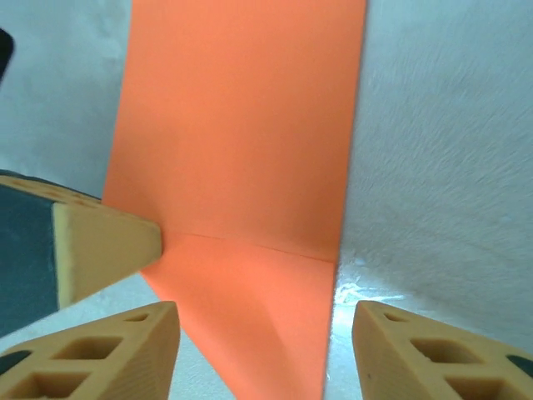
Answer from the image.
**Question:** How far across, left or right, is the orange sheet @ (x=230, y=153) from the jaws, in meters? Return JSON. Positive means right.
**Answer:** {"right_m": -0.015}

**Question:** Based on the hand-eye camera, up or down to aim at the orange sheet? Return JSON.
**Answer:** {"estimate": "up"}

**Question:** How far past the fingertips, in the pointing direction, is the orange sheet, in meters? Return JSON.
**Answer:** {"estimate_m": 0.058}

